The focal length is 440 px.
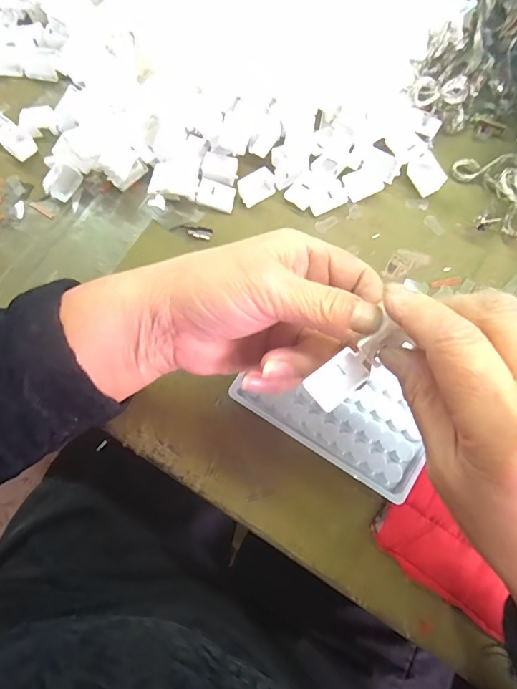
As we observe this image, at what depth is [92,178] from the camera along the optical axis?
337 millimetres

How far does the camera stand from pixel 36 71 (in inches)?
14.33

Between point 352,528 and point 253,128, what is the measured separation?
286mm

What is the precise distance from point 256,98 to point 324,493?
0.935ft

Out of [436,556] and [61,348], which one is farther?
[436,556]

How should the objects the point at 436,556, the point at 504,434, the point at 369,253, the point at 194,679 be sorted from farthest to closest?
the point at 369,253 → the point at 436,556 → the point at 194,679 → the point at 504,434

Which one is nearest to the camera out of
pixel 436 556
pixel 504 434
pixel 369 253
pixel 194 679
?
pixel 504 434

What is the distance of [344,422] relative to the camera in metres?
0.290

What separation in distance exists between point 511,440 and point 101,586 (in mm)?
346

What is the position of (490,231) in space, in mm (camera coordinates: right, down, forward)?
(171, -83, 325)

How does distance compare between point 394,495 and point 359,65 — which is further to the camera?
point 359,65

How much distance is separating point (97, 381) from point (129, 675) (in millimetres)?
130

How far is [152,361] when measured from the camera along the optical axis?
0.743 ft

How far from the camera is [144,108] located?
12.48 inches

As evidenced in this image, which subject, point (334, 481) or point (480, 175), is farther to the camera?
point (480, 175)

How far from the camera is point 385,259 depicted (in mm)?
323

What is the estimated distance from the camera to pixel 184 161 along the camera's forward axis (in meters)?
0.325

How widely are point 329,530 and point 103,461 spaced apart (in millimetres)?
218

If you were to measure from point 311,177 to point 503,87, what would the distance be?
17.4 cm

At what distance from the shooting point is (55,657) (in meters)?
0.181

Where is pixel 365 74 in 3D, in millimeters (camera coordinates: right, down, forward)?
(81, -205, 335)

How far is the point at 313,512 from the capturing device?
281mm

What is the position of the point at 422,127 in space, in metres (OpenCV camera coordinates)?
(0.124, -0.164, 0.333)
